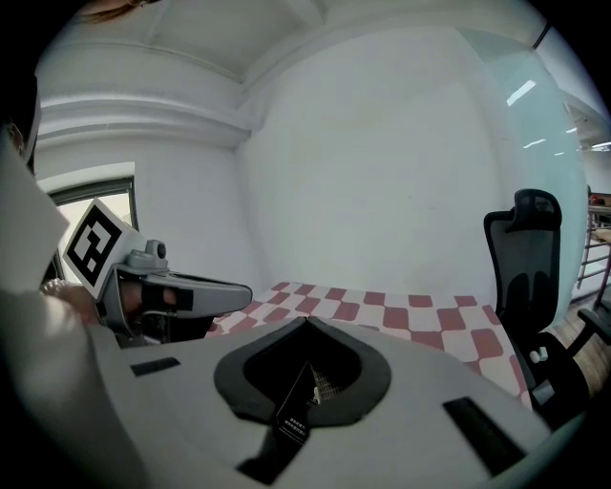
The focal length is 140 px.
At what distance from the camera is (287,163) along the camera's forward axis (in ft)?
3.653

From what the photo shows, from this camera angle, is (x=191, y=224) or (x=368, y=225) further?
(x=191, y=224)

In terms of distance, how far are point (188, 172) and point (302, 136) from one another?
104.9 cm

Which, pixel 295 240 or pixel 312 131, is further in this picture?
pixel 295 240

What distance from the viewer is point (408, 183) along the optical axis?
0.743m

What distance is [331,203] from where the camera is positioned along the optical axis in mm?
1025

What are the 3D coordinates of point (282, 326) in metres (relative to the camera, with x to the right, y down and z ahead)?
(-0.017, 0.056, 0.091)

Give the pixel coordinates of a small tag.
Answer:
(295, 413)

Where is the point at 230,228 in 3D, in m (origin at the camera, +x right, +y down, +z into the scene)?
(-0.787, -0.167, 1.387)

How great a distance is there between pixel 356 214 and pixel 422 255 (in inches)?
20.59

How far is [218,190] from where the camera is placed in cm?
127.2

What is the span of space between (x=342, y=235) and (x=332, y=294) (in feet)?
2.037

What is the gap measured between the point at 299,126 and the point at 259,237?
1.120 meters

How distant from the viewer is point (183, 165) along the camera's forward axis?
95.8 centimetres

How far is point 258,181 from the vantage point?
4.355ft

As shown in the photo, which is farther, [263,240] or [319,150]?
[263,240]

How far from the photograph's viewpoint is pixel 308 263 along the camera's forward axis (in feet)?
4.143

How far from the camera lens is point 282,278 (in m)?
1.483
